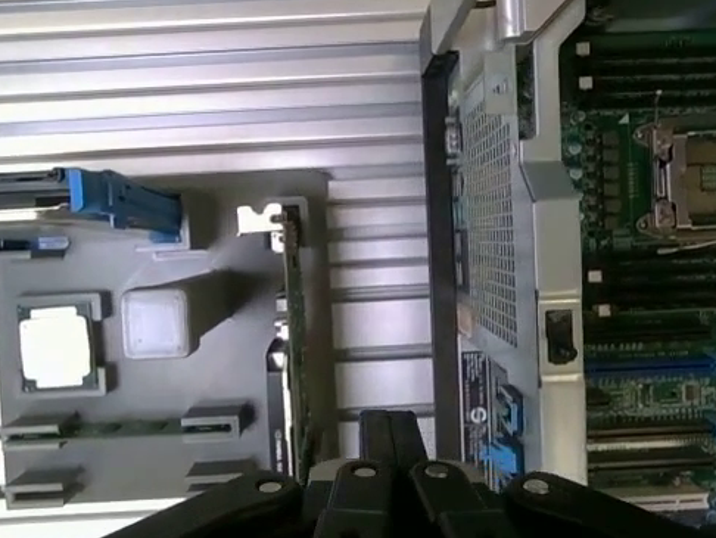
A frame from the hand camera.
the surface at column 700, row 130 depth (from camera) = 357 mm
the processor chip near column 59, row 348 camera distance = 356 mm
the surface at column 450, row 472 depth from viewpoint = 118 mm
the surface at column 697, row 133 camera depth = 356 mm
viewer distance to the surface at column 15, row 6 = 366 mm
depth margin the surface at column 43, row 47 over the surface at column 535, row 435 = 147 mm
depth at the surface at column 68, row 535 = 384 mm
